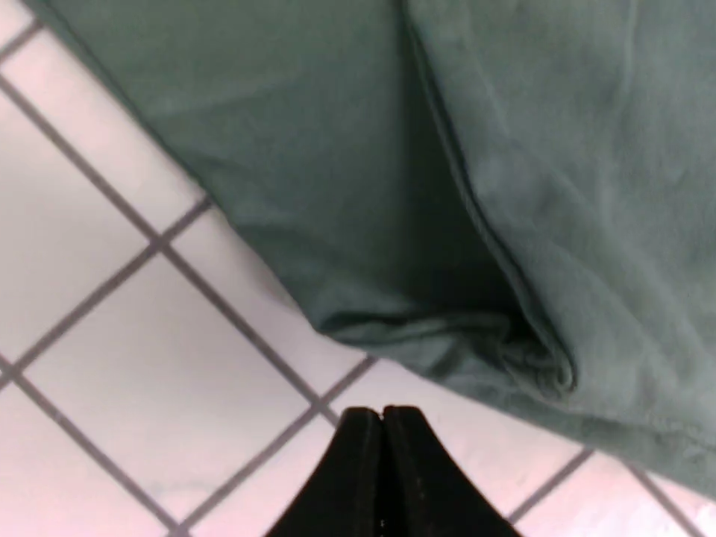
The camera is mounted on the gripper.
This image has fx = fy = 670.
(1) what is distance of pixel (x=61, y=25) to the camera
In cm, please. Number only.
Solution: 13.4
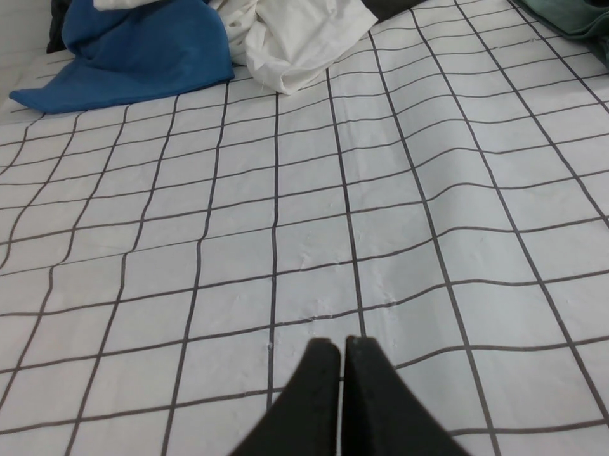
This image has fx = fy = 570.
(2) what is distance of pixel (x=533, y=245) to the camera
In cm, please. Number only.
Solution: 30.6
